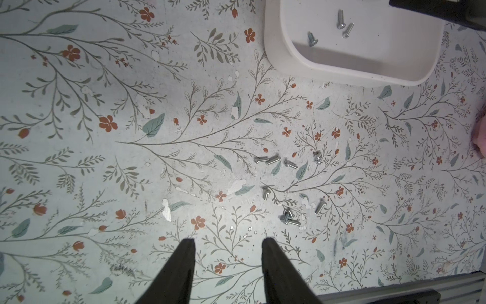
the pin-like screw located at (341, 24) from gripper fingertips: 314 millimeters
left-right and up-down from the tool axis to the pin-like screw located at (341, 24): 161 millimeters right; 130 millimeters up
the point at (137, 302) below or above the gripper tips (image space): below
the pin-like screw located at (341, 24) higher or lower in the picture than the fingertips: higher
